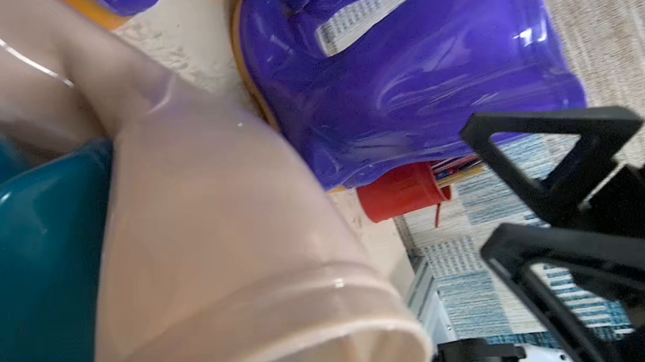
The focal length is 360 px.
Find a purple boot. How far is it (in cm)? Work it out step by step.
Location: (373, 108)
Opposite edges: (262, 100), (548, 16)
Size in the image = √((548 - 262)² + (100 - 16)²) = 298 px
Actual size ≈ 26.8 cm
Depth = focal length × actual size / size in the image = 360 × 26.8 / 298 = 32.4 cm
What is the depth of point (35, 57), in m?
0.19
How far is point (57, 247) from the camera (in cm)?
11.9
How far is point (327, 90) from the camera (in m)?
0.36
